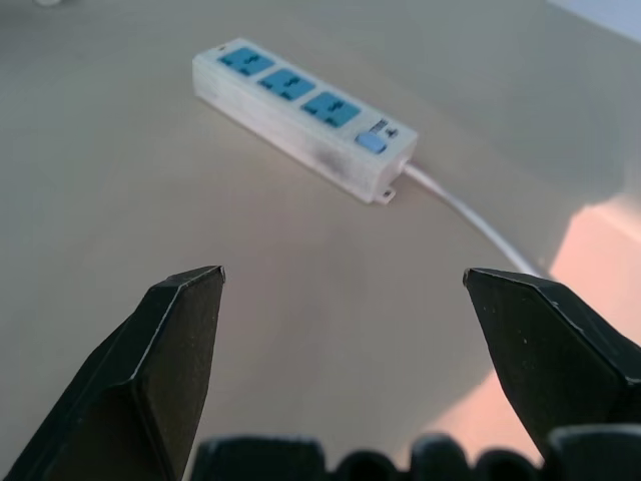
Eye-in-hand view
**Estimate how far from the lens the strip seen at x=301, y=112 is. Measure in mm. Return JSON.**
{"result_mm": 277}

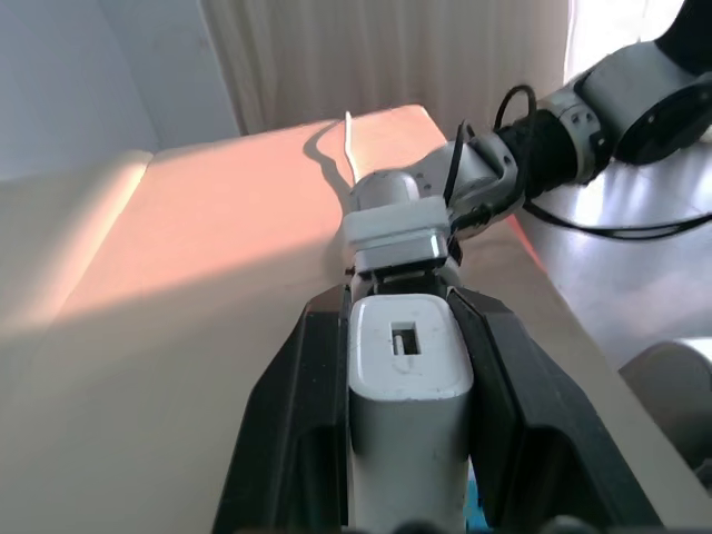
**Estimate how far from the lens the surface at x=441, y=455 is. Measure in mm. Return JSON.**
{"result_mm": 75}

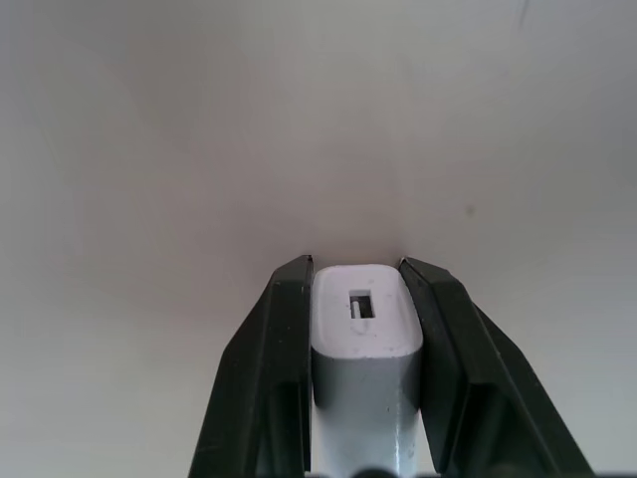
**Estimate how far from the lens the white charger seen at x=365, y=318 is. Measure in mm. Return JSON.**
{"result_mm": 80}

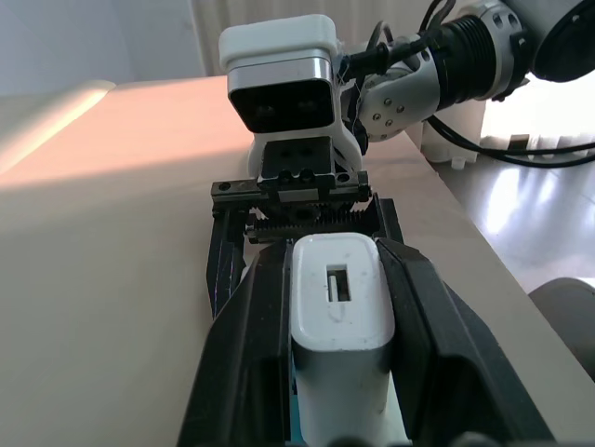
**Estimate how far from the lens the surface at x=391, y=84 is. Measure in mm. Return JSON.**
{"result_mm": 233}

